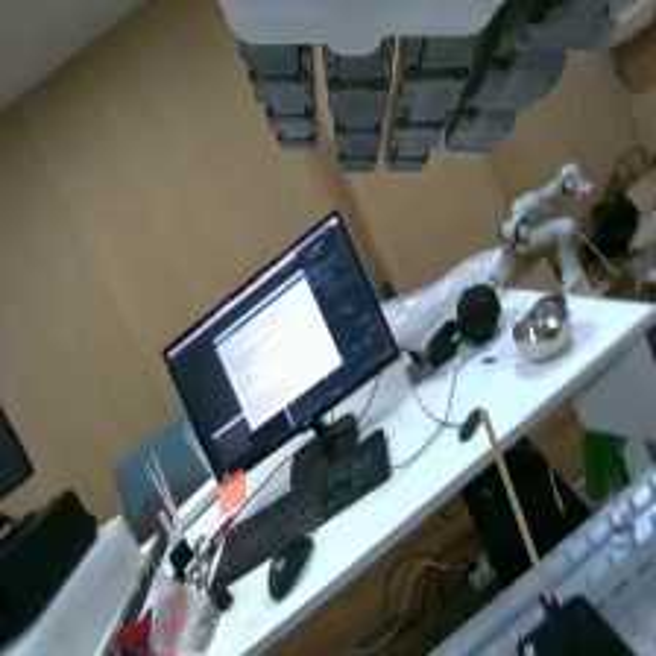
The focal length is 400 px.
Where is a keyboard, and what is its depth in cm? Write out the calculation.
Location: (253, 540)
Edges: (217, 565), (385, 453)
Span in pixels = √((385 - 217)² + (565 - 453)²) = 202 px
True span ≈ 43.3 cm
Depth = focal length · true span / span in pixels = 400 · 43.3 / 202 = 85.7 cm
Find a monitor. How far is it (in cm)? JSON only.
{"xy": [265, 367], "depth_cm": 104.7}
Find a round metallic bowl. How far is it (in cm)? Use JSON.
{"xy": [546, 329], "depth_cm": 78.6}
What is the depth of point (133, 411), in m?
2.646
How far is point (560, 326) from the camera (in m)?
0.771
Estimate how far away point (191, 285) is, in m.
2.621
